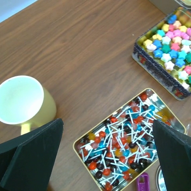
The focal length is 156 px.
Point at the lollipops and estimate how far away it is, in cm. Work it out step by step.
Pixel: (121, 143)
Endpoints: (89, 169), (163, 115)
Size in pixels = sqrt((163 - 89)^2 + (169 - 115)^2) = 92 px
Real size ≈ 18.7 cm
Distance from the camera = focal length * real size / size in pixels = 156 * 18.7 / 92 = 31.7 cm
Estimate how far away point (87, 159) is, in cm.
29.9
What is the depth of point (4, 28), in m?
0.405
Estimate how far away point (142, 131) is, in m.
0.318
